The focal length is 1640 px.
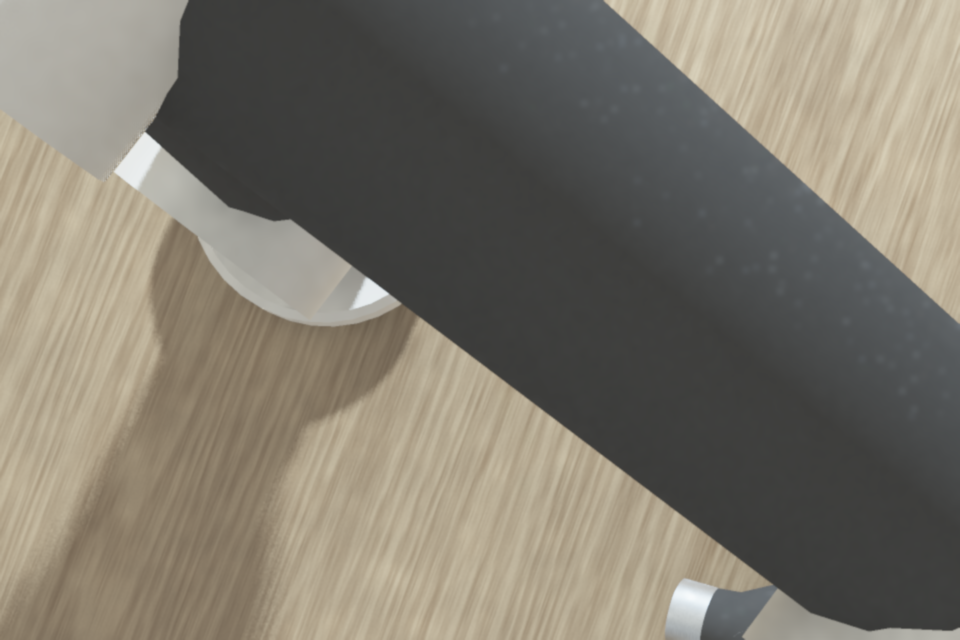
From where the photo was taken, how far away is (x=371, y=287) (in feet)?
2.446

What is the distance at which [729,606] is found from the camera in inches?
27.85

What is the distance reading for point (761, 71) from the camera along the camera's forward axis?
2.584 ft

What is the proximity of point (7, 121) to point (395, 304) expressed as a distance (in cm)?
20.8

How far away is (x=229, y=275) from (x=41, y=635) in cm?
19.3

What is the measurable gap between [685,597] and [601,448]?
0.388 meters

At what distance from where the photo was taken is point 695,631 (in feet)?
2.329

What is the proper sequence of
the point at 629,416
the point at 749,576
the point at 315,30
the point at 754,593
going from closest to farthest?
the point at 315,30
the point at 629,416
the point at 754,593
the point at 749,576

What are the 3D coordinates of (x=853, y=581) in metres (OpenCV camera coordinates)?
(0.079, 0.056, 0.349)

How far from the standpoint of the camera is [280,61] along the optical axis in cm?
27.9

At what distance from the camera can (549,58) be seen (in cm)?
29.4

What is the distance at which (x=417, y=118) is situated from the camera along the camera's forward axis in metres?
0.286

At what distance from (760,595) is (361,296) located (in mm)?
220

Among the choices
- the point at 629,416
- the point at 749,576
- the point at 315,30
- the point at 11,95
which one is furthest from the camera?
the point at 749,576

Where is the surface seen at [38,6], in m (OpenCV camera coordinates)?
(-0.068, -0.048, 0.253)

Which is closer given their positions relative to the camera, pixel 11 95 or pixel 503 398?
pixel 11 95

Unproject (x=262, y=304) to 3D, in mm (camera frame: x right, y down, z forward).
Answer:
(-99, -7, 747)

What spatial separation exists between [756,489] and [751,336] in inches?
1.41

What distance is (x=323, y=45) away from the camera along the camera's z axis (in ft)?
0.913

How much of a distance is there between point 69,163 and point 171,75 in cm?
52.3

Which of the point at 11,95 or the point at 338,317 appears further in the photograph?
the point at 338,317

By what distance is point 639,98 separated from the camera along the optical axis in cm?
30.5

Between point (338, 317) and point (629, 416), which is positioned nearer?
point (629, 416)
